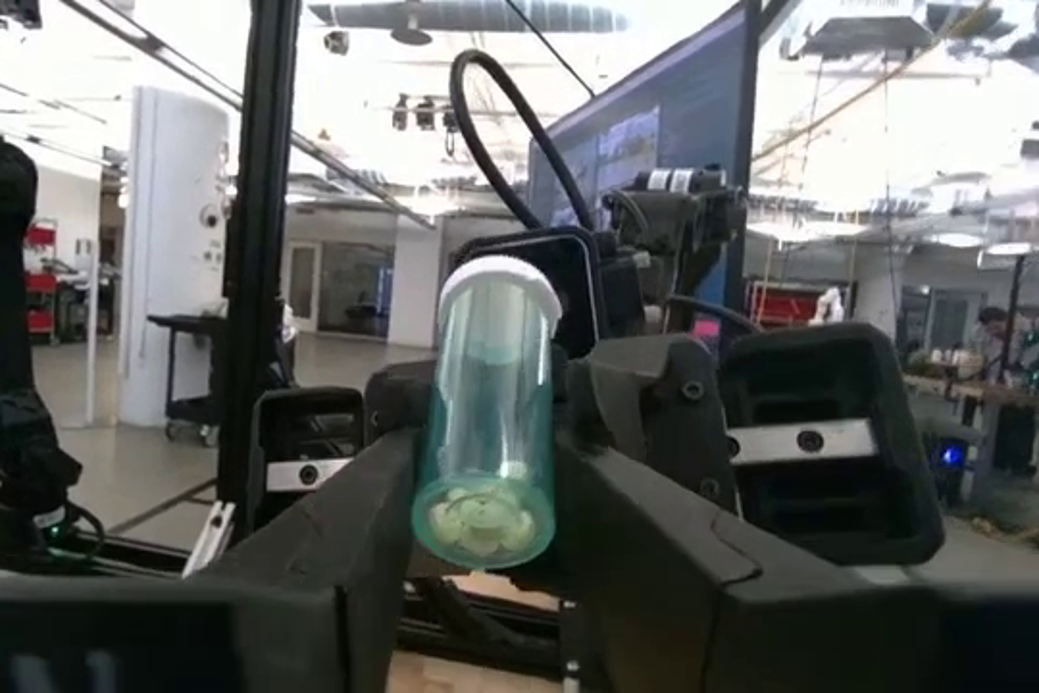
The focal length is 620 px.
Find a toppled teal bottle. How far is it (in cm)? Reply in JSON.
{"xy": [485, 493], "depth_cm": 8.9}
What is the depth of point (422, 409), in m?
0.11
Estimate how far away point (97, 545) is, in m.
0.65
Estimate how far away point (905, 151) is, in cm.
418.6
